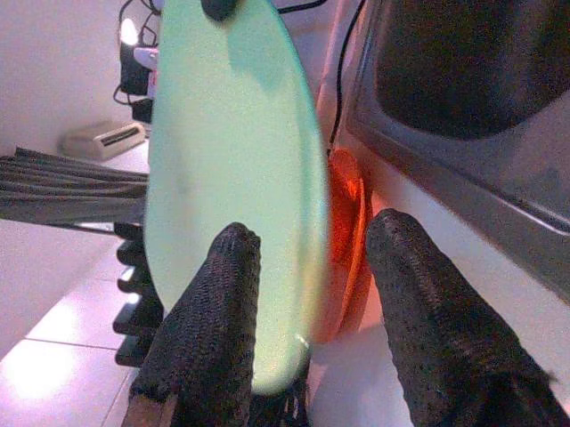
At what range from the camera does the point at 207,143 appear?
0.24 meters

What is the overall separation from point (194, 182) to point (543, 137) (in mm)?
202

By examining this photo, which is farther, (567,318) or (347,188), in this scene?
(347,188)

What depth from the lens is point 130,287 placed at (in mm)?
743

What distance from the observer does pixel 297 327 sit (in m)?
0.14

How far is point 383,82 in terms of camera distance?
0.41 metres

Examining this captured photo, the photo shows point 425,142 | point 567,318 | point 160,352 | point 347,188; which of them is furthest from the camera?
point 347,188

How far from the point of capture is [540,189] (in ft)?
0.47

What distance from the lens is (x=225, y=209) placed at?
0.710ft

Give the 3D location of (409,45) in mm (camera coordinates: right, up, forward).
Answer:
(145, 198, 416)

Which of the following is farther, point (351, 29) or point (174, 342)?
point (351, 29)

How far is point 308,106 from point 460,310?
100 mm

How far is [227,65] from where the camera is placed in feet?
0.68

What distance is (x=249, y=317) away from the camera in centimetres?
7.4

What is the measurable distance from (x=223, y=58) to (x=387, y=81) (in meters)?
0.26

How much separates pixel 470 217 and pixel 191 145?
0.605 ft

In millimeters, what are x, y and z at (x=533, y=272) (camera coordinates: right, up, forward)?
(97, -22, 139)

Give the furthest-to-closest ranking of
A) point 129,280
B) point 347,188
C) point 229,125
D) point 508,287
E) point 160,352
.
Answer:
point 129,280
point 347,188
point 229,125
point 508,287
point 160,352

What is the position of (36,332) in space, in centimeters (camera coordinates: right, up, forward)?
(-61.8, -29.1, 89.5)

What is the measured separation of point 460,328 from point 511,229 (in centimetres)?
11.7

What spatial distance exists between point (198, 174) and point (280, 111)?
0.11 m

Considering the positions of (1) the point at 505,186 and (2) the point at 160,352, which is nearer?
(2) the point at 160,352

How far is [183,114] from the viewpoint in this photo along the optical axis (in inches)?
10.43
